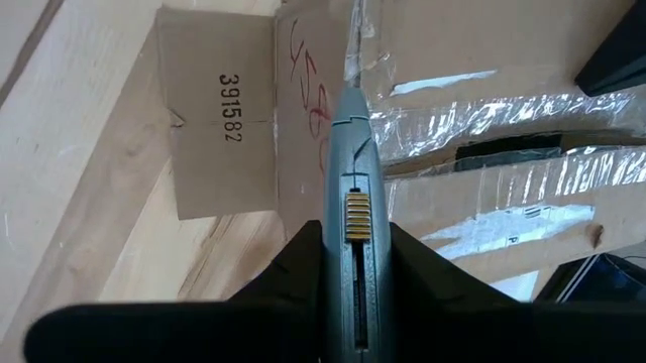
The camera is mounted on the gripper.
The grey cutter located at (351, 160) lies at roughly 8.6cm from the camera.
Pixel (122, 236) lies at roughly 24.2cm from the camera.
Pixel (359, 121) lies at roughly 9.1cm from the camera.
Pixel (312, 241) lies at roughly 8.6cm from the camera.
